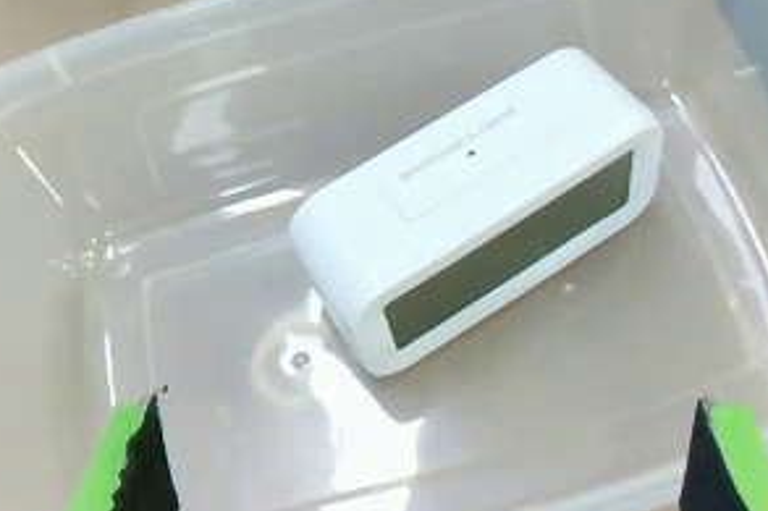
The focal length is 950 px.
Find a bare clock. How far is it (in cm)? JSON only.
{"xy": [480, 203], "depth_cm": 32.0}
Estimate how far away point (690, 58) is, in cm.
39.6
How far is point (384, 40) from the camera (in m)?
0.37
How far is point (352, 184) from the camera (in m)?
0.33
